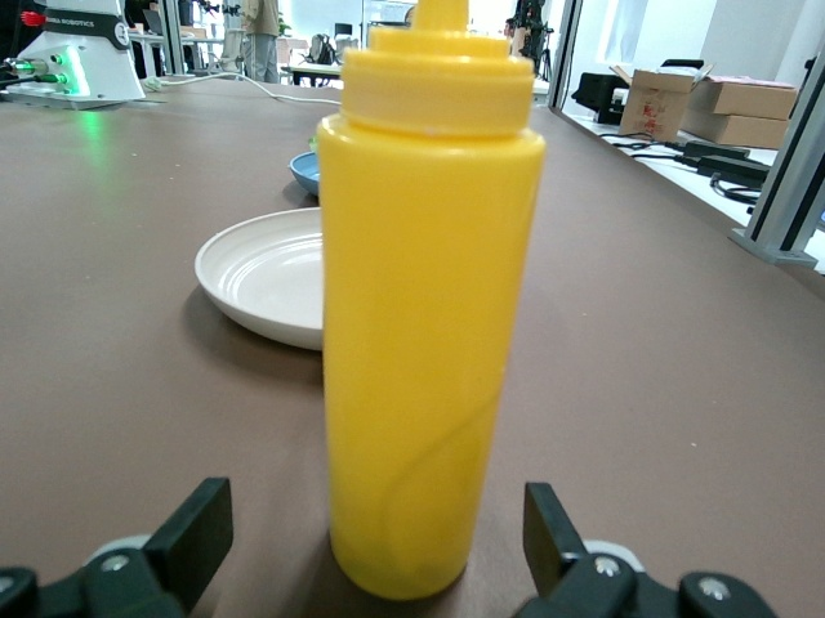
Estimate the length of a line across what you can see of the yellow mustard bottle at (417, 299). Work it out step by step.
Actual size ≈ 4.3 cm
Opposite edges: (325, 302), (517, 297)
Apparent size = √((517 − 325)² + (302 − 297)²) = 192 px
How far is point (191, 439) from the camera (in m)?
0.204
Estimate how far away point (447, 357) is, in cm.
10.6
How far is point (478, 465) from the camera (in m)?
0.135
